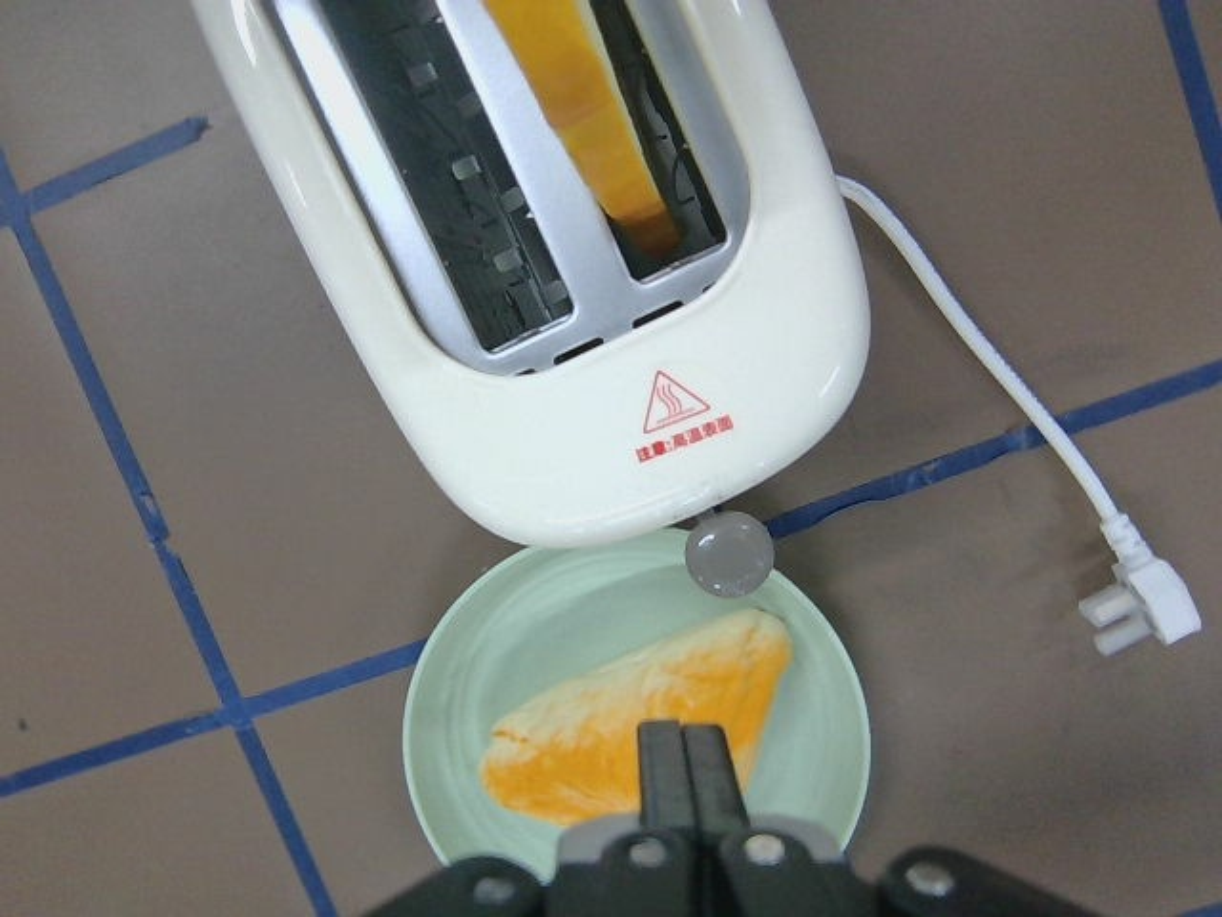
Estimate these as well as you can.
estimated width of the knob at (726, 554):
2.4 centimetres
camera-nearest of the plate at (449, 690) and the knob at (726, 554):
the knob
